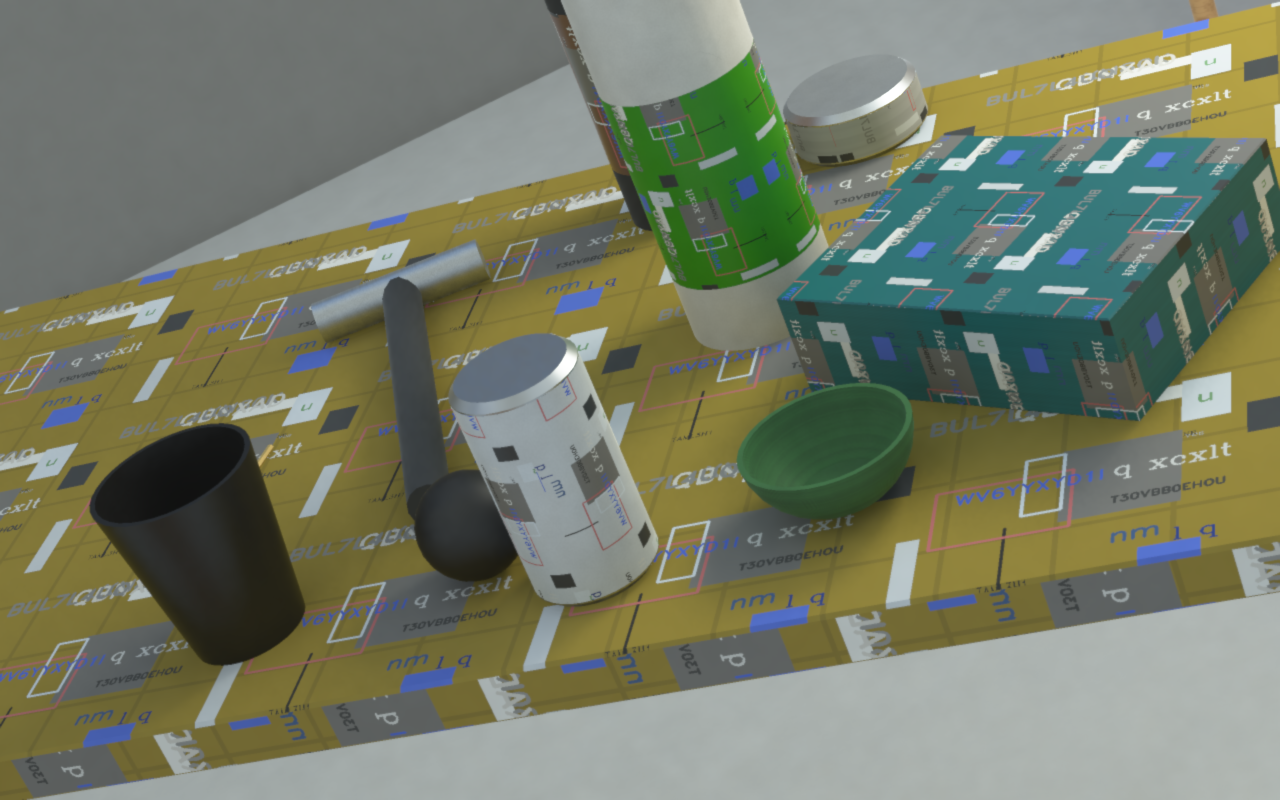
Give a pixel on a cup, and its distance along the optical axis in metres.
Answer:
(204,542), 1.287 metres

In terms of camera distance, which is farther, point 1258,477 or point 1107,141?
point 1107,141

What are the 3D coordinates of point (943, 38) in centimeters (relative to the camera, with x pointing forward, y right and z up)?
(352.6, 41.3, 49.1)

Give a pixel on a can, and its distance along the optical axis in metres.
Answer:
(554, 469), 1.220 metres

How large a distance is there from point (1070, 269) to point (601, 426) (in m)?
0.24

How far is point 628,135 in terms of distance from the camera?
1.38 meters

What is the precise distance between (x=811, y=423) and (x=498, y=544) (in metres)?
0.17

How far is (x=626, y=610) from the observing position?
124.6 centimetres

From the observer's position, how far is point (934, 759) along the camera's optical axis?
2.23 m

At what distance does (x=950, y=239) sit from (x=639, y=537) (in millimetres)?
226

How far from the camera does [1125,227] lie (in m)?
1.27

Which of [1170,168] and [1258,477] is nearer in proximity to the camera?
[1258,477]

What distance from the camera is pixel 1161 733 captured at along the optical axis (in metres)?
2.16

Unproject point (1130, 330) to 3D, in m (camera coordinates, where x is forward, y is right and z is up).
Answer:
(1.215, 0.230, 0.033)

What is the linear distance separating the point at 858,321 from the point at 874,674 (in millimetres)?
1106

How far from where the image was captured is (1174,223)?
1254mm

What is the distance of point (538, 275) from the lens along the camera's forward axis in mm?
1600

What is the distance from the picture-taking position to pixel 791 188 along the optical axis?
4.587 feet

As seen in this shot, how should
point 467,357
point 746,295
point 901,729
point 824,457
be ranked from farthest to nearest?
point 901,729 → point 467,357 → point 746,295 → point 824,457
